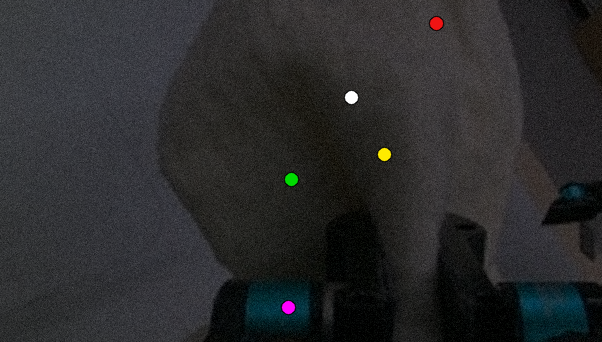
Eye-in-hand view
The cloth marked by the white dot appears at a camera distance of 98 millimeters.
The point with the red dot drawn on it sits 115 millimeters from the camera.
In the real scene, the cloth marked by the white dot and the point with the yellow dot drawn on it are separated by 11 millimeters, point to point.
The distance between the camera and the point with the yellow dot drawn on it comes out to 95 millimeters.
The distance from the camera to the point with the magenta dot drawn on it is 78 millimeters.
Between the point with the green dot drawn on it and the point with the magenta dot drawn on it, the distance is 29 millimeters.
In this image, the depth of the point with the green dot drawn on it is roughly 101 millimeters.
